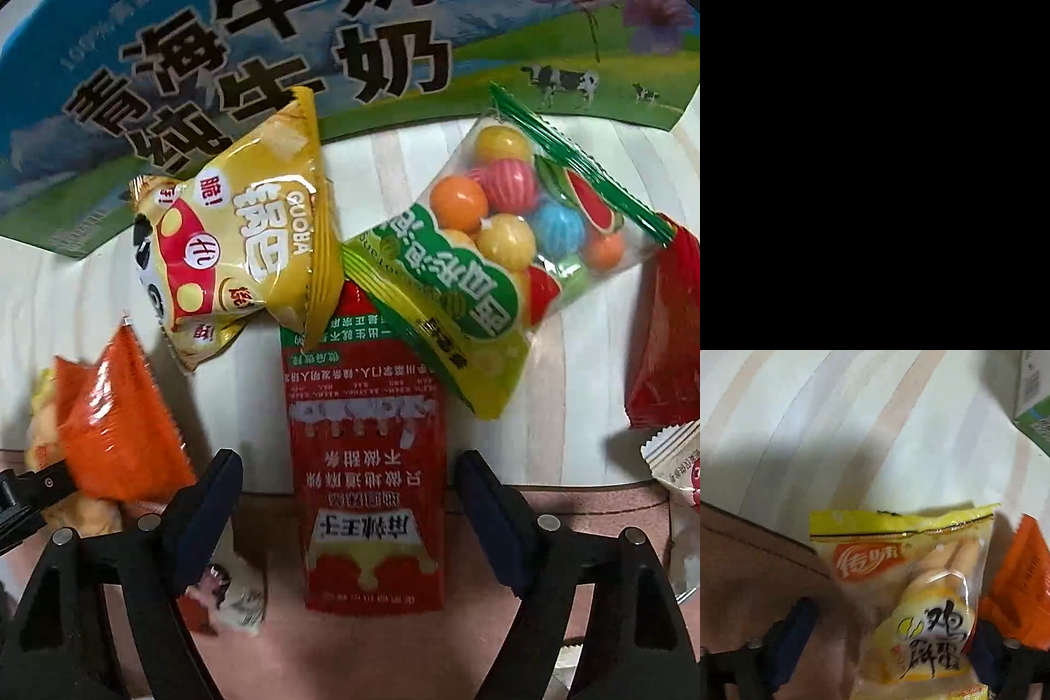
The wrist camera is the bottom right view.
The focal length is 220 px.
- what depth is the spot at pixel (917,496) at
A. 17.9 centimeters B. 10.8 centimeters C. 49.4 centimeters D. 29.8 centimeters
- B
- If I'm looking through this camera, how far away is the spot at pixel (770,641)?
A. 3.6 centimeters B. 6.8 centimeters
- B
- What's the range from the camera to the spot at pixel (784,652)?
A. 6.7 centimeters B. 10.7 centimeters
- A
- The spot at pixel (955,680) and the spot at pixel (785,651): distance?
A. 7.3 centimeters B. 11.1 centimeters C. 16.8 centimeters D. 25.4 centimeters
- A
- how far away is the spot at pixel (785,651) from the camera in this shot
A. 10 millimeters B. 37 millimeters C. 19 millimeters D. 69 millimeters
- D
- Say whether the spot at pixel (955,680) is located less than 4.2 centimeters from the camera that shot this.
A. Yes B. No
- B
